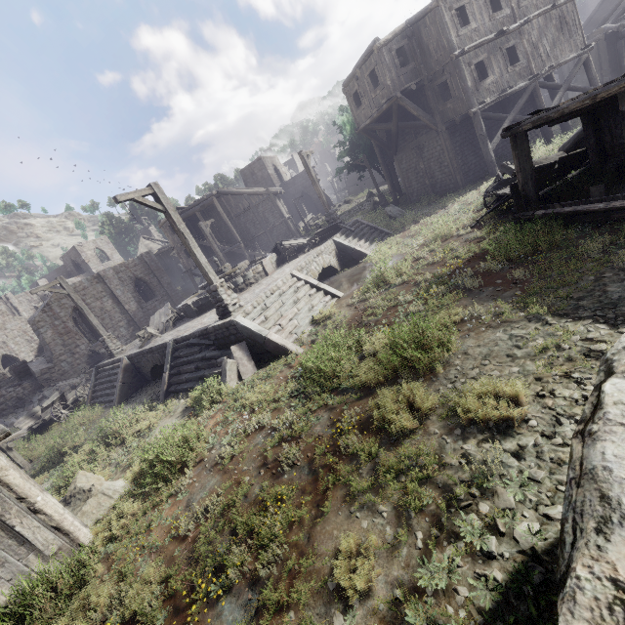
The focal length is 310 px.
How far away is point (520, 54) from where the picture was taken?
57.1 feet

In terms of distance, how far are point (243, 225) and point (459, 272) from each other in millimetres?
29564

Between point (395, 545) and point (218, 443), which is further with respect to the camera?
point (218, 443)

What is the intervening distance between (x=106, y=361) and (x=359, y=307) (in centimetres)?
1358

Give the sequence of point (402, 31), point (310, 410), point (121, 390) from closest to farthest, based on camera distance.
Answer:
point (310, 410) → point (121, 390) → point (402, 31)

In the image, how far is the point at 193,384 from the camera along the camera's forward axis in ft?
34.4

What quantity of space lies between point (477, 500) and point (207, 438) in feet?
19.2

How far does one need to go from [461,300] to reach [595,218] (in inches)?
150

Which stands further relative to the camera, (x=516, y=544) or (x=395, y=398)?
(x=395, y=398)

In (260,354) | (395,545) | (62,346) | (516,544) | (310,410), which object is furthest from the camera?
(62,346)

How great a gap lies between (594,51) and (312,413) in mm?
38854

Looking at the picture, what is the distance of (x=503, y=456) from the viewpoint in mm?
3574

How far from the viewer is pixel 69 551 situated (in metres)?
5.61

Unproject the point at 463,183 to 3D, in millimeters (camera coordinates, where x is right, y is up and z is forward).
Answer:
(9536, 8178, 19750)

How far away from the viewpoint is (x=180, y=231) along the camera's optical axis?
33.1 ft

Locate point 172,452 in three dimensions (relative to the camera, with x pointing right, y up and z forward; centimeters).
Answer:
(-312, -312, 695)

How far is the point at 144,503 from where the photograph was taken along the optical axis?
245 inches

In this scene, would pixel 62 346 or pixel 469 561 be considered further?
pixel 62 346

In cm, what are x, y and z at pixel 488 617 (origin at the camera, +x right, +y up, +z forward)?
(139, -241, 247)

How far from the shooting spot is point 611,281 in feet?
17.5

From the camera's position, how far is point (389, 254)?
13906 millimetres

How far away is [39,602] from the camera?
15.4ft

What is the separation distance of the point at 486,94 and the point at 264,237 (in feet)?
76.5
